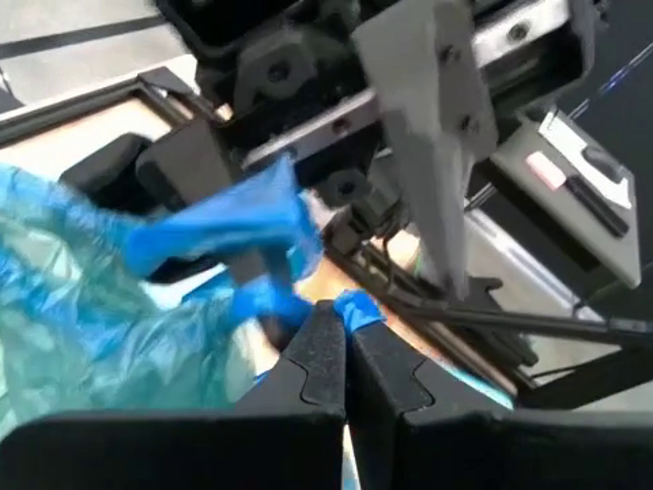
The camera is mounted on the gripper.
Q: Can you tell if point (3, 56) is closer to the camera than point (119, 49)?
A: Yes
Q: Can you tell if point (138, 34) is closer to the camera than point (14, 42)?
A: No
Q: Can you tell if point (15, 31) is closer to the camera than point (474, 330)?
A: No
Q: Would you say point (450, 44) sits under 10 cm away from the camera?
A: No
